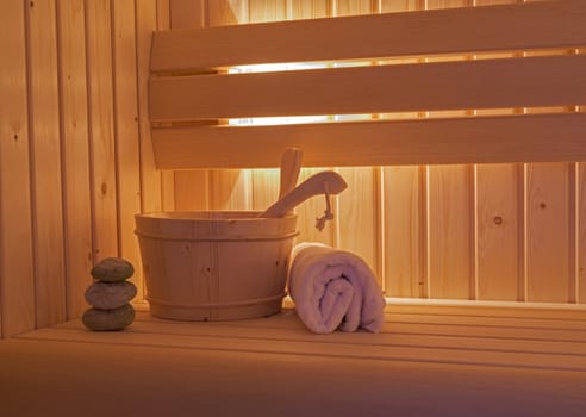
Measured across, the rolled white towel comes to 0.14m.
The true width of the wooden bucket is 0.24m.
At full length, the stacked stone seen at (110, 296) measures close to 0.12m.
